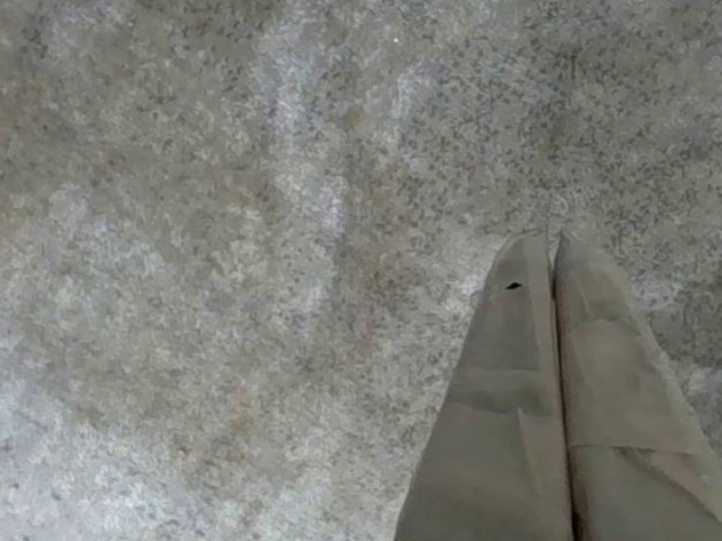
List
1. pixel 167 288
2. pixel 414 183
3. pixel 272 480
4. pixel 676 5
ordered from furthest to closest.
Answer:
pixel 272 480, pixel 167 288, pixel 414 183, pixel 676 5

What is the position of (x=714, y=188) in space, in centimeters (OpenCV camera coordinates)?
(20.1, -4.7, 39.7)

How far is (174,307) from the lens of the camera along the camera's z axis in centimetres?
49.5

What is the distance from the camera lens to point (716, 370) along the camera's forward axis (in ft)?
1.43

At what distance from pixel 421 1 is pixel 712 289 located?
23.6 centimetres

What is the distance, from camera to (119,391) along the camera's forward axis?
52.7 centimetres

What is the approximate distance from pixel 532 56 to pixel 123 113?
237mm

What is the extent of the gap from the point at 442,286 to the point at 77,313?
23.9cm

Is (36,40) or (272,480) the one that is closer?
(36,40)

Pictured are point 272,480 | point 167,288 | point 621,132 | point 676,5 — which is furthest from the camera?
point 272,480

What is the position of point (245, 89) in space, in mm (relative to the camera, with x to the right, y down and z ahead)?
(-63, -101, 435)

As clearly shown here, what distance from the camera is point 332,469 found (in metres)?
0.52

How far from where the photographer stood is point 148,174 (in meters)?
0.47

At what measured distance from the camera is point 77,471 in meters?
0.56

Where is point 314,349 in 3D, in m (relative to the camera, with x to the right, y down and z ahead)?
(-0.028, 0.051, 0.485)

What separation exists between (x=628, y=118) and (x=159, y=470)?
15.57 inches

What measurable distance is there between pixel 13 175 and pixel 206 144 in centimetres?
12.4

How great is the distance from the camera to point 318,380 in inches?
19.38

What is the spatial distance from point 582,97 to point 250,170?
0.644 feet

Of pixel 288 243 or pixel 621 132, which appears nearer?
pixel 621 132

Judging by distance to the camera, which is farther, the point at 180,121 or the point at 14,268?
the point at 14,268

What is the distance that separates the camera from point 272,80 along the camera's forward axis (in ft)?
1.41

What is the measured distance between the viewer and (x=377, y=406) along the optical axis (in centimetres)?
49.1
